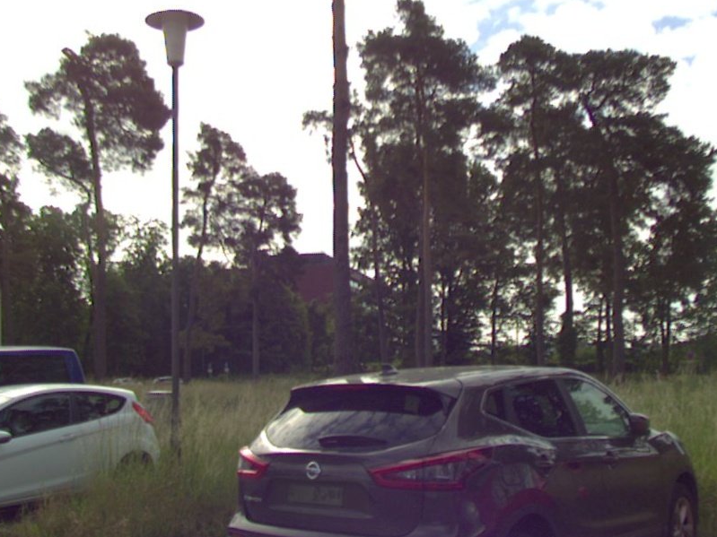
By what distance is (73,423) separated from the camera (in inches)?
439

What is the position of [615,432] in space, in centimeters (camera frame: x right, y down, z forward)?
(177, 111, 622)

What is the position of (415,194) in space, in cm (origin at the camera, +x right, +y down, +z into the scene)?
(323, -410, 5287)

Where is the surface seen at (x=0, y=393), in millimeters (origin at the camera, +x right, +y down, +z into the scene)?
(-4149, 1395, 10062)

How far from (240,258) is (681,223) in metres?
34.8

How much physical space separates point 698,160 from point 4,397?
139ft

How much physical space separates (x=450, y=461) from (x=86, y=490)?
536 centimetres

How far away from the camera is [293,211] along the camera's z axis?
73.3 m

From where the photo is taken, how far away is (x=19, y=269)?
6993cm

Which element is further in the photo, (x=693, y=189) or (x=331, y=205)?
(x=693, y=189)

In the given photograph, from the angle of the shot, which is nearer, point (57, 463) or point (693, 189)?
point (57, 463)

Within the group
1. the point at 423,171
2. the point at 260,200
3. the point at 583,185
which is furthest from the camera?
the point at 260,200

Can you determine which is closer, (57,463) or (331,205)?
(57,463)

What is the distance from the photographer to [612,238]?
5021 centimetres

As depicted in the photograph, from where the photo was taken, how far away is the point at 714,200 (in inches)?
1941

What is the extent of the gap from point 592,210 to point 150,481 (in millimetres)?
43347

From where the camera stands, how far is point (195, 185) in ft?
238

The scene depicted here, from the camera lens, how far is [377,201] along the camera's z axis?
175ft

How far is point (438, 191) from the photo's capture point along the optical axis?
5252cm

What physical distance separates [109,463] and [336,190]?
12.7 metres

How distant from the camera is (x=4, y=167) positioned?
6097 cm

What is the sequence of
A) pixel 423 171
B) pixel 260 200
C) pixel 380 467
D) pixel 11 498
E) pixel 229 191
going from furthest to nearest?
pixel 229 191, pixel 260 200, pixel 423 171, pixel 11 498, pixel 380 467

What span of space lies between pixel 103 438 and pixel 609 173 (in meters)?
42.6
